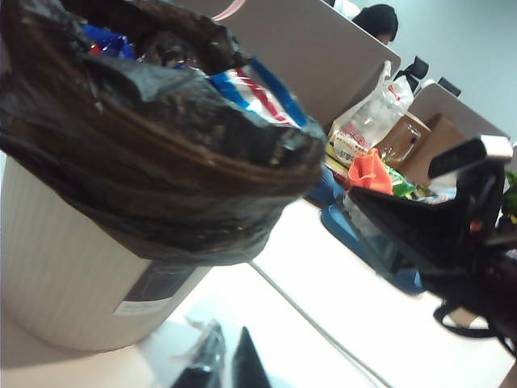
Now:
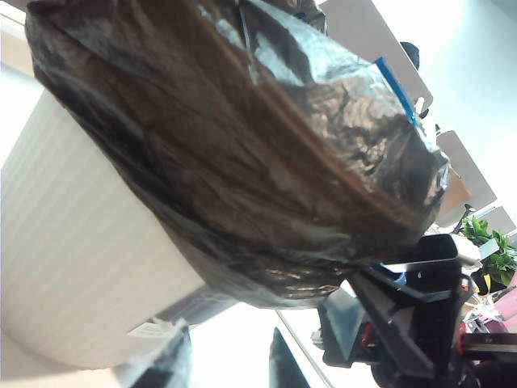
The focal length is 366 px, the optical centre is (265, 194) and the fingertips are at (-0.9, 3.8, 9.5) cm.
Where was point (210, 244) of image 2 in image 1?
[126, 227]
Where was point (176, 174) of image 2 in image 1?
[89, 183]
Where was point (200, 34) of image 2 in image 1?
[63, 90]
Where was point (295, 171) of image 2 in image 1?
[154, 162]
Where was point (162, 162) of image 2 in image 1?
[78, 177]
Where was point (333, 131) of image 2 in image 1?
[172, 129]
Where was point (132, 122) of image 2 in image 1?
[49, 155]
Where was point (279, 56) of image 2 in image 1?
[118, 91]
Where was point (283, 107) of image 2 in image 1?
[131, 122]
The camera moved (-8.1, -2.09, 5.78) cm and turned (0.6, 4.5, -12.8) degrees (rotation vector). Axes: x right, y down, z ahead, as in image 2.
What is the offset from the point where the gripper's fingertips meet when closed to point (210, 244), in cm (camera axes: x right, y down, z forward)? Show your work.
Same point in image 1: (126, 227)
Lens distortion: small
Without the rotation = (126, 227) rotated by (-0.6, -4.5, 12.8) degrees = (88, 196)
Parallax in x = 88 - 210 = -122 px
Pixels from centre = 88 - 265 = -177 px
Depth = (focal length * move right - pixels from centre * move ahead) / parallax = (366 * (-8.1) - (-177) * 5.78) / (-122) = (-2964.6 - (-1023.06)) / (-122) = -1941.54 / (-122) = 15.9 cm
Right of the camera = (x - centre x) * depth / focal length = (210 - 265) * 15.9 / 366 = -2.4 cm
Down from the camera = (y - centre y) * depth / focal length = (244 - 194) * 15.9 / 366 = 2.2 cm
From the fingertips = (right, down, depth) - fingertips = (-2.4, 2.2, 15.9) - (-0.9, 3.8, 9.5) = (-1.5, -1.6, 6.4) cm
Between the fingers? no
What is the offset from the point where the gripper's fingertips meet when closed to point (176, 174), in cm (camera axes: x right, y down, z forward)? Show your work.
Same point in image 1: (89, 183)
Lens distortion: small
Without the rotation = (89, 183) rotated by (-0.6, -4.5, 12.8) degrees = (59, 143)
Parallax in x = 59 - 176 = -117 px
Pixels from centre = 59 - 265 = -206 px
Depth = (focal length * move right - pixels from centre * move ahead) / parallax = (366 * (-8.1) - (-206) * 5.78) / (-117) = (-2964.6 - (-1190.68)) / (-117) = -1773.92 / (-117) = 15.2 cm
Right of the camera = (x - centre x) * depth / focal length = (176 - 265) * 15.2 / 366 = -3.7 cm
Down from the camera = (y - centre y) * depth / focal length = (174 - 194) * 15.2 / 366 = -0.8 cm
From the fingertips = (right, down, depth) - fingertips = (-3.7, -0.8, 15.2) - (-0.9, 3.8, 9.5) = (-2.8, -4.6, 5.7) cm
Between the fingers? no
